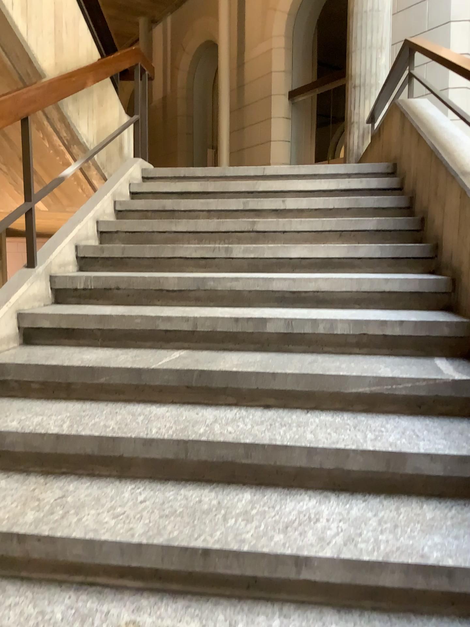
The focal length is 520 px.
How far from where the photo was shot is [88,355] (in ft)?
6.83

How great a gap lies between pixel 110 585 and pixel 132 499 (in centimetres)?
23

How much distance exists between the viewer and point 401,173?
364 centimetres

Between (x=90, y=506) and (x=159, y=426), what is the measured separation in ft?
1.13

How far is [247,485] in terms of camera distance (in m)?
1.61

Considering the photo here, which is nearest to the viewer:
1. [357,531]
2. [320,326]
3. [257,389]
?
[357,531]

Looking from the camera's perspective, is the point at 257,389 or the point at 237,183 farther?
the point at 237,183

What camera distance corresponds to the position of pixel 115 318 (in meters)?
2.35

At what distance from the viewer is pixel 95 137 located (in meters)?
3.64

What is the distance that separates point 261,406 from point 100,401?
605 mm

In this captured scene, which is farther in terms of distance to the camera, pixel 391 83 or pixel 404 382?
pixel 391 83

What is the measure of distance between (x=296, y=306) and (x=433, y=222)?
985mm

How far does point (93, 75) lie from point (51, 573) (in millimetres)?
2512

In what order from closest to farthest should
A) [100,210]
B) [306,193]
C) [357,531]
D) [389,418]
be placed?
1. [357,531]
2. [389,418]
3. [100,210]
4. [306,193]

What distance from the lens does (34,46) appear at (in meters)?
2.83

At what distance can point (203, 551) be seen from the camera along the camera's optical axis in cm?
130

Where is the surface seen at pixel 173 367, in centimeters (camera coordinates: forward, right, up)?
(197, -23, -23)

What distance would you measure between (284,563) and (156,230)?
2409 mm

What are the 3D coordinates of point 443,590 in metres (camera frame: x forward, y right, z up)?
(1.23, 0.49, -0.67)

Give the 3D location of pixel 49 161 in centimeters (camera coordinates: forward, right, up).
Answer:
(358, -127, 100)

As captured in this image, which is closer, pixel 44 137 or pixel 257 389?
pixel 257 389

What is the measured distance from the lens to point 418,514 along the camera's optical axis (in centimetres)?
146

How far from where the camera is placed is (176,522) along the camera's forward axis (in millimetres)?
1402
